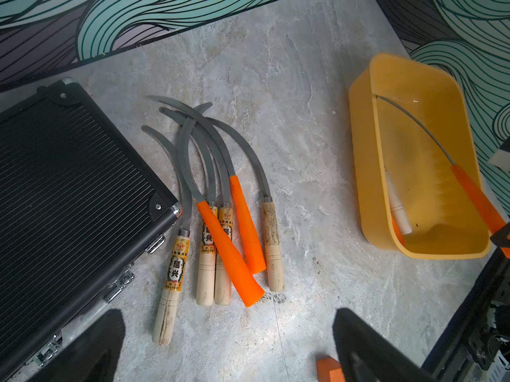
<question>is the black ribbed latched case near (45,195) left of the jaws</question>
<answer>yes</answer>
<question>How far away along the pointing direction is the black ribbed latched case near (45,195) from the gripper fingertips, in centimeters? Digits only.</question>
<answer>14.0</answer>
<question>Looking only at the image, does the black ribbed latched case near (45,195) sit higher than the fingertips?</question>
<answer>yes</answer>
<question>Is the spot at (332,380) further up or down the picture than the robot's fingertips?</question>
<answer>down</answer>
